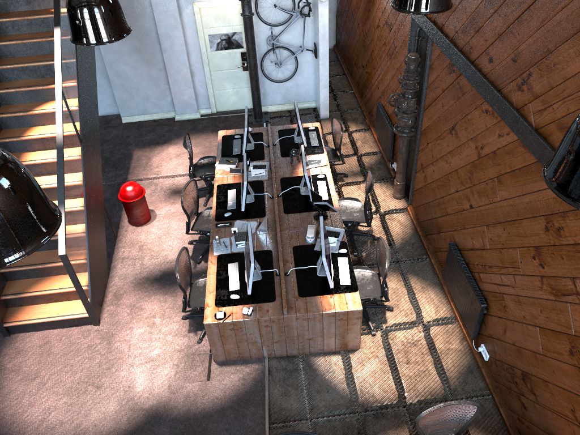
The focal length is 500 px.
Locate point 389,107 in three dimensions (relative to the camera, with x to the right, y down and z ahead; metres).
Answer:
(1.67, -1.86, 8.46)

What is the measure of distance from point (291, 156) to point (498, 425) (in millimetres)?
4471

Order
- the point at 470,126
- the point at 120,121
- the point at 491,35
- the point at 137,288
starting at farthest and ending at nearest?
the point at 120,121 > the point at 137,288 > the point at 470,126 > the point at 491,35

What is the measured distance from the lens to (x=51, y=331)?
6419 millimetres

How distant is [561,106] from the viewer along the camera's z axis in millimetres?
3721

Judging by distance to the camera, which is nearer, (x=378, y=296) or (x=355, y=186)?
(x=378, y=296)

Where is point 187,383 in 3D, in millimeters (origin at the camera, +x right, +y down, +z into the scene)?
(-1173, 1896, 5729)

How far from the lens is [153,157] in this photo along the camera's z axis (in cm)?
943

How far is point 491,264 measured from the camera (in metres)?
5.21

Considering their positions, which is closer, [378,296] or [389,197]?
[378,296]

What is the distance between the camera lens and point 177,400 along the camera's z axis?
5.58 m

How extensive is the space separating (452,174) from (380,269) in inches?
56.2

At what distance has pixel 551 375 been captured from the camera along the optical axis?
4.27 metres

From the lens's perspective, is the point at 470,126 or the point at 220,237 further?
the point at 220,237

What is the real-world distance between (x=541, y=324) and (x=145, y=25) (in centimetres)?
832

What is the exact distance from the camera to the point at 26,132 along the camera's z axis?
22.1 feet

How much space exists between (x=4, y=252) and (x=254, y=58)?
826 centimetres

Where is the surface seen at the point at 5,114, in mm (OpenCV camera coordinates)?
(-3784, -1367, 6679)

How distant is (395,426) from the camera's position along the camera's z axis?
522cm

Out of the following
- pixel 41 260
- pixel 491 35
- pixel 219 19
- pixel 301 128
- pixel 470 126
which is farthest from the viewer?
pixel 219 19

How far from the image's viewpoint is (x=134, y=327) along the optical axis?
6.39 metres

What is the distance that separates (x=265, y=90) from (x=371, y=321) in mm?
5789

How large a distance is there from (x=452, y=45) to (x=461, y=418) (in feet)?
12.5
